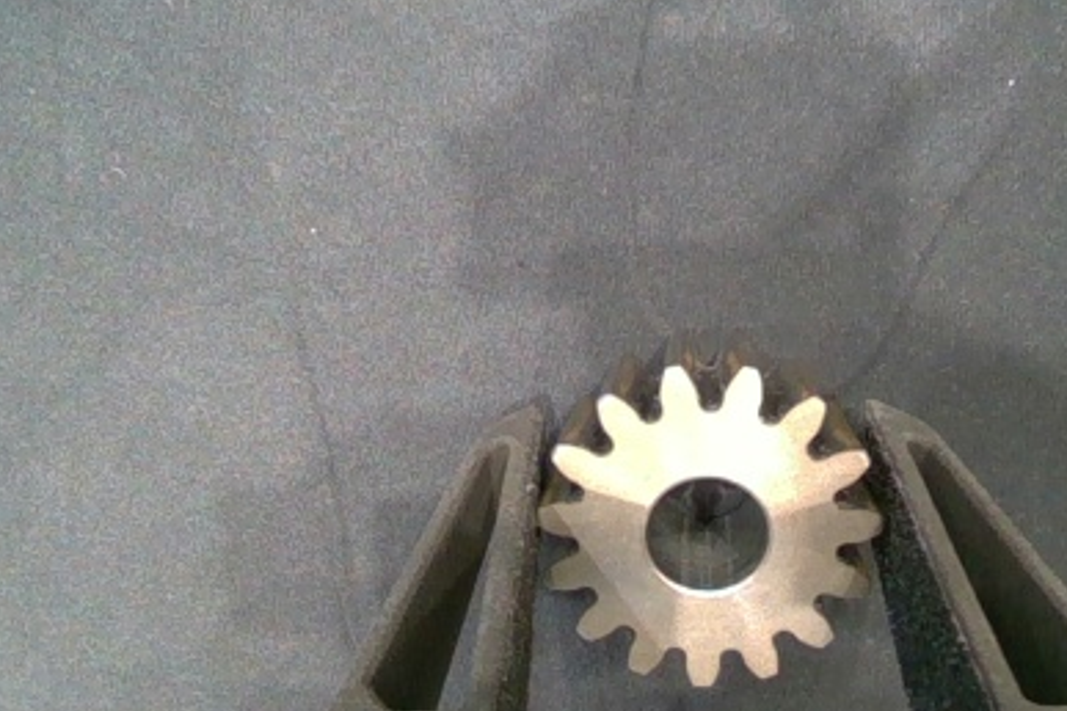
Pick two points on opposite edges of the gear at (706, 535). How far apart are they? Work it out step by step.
Actual size ≈ 3.8 cm
Endpoints: (682, 651), (744, 357)
Size in pixels = √((744 - 682)² + (651 - 357)²) = 300 px
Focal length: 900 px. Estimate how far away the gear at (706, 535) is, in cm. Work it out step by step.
Distance from the camera = focal length × actual size / size in pixels = 900 × 3.8 / 300 = 11.4 cm
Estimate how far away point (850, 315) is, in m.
0.123
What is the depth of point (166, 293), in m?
0.132
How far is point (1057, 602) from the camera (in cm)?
8.4
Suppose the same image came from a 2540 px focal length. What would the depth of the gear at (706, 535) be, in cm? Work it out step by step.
Distance from the camera = focal length × actual size / size in pixels = 2540 × 3.8 / 300 = 32.2 cm
